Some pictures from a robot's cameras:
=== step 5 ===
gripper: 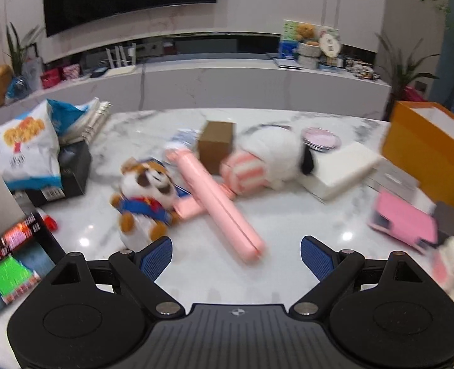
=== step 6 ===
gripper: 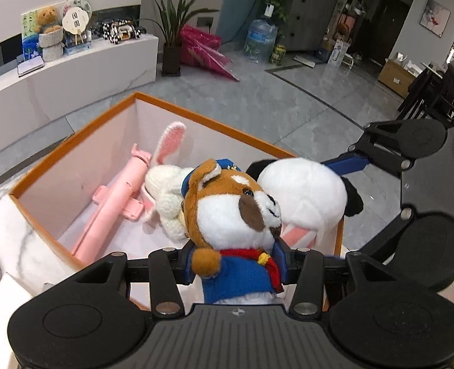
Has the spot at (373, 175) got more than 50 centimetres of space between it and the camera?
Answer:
Yes
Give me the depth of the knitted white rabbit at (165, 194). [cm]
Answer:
22.9
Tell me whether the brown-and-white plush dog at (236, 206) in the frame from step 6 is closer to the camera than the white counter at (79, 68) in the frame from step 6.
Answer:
Yes
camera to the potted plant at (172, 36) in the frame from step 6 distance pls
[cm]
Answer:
115.4
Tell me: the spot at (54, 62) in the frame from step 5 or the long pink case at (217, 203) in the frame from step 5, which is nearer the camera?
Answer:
long pink case at (217, 203) in the frame from step 5
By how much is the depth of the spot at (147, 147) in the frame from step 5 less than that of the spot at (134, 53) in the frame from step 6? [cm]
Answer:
61.8
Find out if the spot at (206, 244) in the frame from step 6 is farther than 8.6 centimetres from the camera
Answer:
Yes
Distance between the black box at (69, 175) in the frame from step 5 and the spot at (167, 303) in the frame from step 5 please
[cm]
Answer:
29.0
